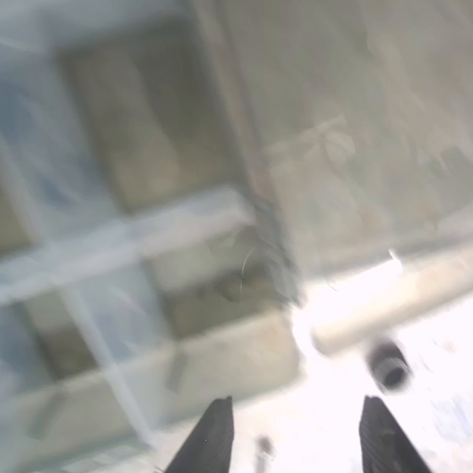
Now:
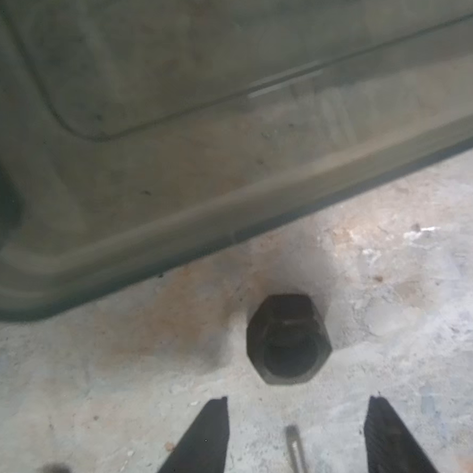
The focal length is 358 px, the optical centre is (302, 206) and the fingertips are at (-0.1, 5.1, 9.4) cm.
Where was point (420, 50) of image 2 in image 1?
[457, 245]
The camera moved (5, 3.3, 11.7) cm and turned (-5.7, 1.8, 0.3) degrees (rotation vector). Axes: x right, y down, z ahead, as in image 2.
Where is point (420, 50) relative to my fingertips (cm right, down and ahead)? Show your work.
Match in image 1: (457, 245)
Lens distortion: small, but non-square pixels can throw off triangulation
Depth ≈ 8.2 cm
Right of the camera ≈ 2.7 cm
Down from the camera ≈ -3.4 cm
From the fingertips = (right, down, depth) - fingertips = (2.7, -3.4, 8.2) - (-0.1, 5.1, 9.4) = (2.8, -8.5, -1.2) cm
Is that point where the fingertips would close? no
